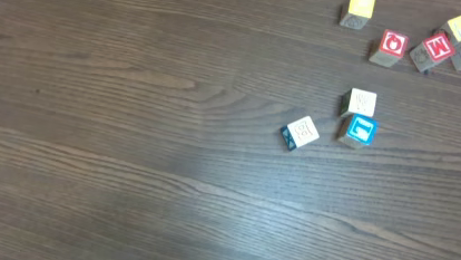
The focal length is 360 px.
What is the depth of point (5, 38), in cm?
47.3
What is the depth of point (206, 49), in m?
0.473
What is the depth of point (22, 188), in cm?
44.6
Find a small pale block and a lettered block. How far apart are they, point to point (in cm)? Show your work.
Small pale block: at (301, 133), depth ≈ 42.8 cm
Lettered block: at (357, 11), depth ≈ 44.9 cm
Gap in the image plane ≈ 17.3 cm
Depth gap = 44.9 - 42.8 = 2.1 cm
Straight-line distance = √(gap in the image plane² + depth gap²) = √(17.3² + 2.1²) = 17.4 cm
